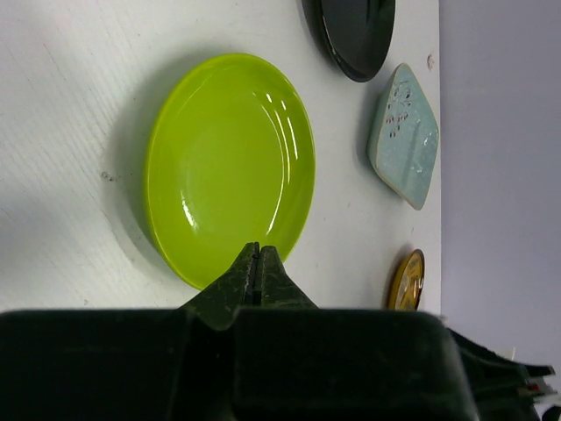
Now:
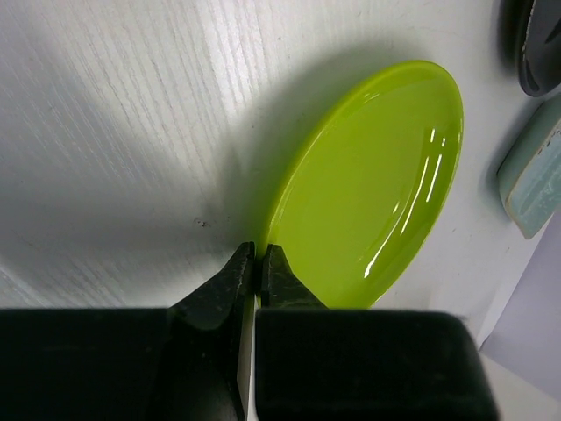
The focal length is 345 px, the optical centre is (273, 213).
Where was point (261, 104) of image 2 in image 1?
[137, 82]
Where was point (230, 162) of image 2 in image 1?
[122, 126]
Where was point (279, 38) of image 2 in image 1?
[138, 34]
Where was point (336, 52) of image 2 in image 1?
[186, 46]
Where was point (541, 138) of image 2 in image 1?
[382, 116]
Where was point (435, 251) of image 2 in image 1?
[338, 224]
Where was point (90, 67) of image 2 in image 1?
out of view
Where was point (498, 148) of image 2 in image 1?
[357, 131]
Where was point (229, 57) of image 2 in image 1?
[103, 45]
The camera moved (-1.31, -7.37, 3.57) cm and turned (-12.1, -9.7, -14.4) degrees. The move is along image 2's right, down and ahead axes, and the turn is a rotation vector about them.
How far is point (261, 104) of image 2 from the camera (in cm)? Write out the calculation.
In image 1: (137, 82)
Lens distortion: small
Without the rotation = (137, 82) rotated by (12.1, 9.7, 14.4) degrees = (237, -27)
Disparity in y = -27 - 104 = -131 px
Pixels from centre = -27 - 213 = -240 px
Depth = (focal length * move down - pixels from centre * move ahead) / disparity = (345 * (-7.37) - (-240) * 3.57) / (-131) = (-2542.65 - (-856.8)) / (-131) = -1685.85 / (-131) = 12.9 cm
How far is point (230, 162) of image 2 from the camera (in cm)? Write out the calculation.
In image 1: (122, 126)
Lens distortion: small
Without the rotation = (122, 126) rotated by (12.1, 9.7, 14.4) degrees = (213, 21)
Disparity in y = 21 - 162 = -141 px
Pixels from centre = 21 - 213 = -192 px
Depth = (focal length * move down - pixels from centre * move ahead) / disparity = (345 * (-7.37) - (-192) * 3.57) / (-141) = (-2542.65 - (-685.44)) / (-141) = -1857.21 / (-141) = 13.2 cm
